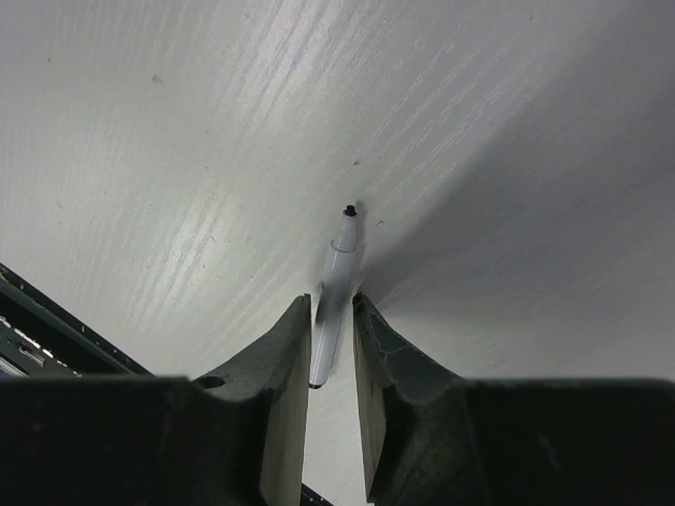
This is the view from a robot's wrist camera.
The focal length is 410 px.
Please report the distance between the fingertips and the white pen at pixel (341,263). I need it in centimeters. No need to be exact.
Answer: 2 cm.
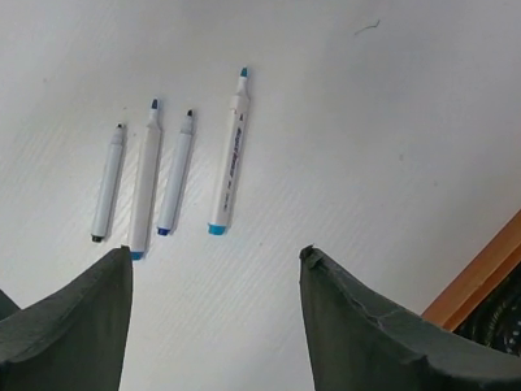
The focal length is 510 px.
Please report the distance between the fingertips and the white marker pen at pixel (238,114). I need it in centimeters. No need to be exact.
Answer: 19 cm.
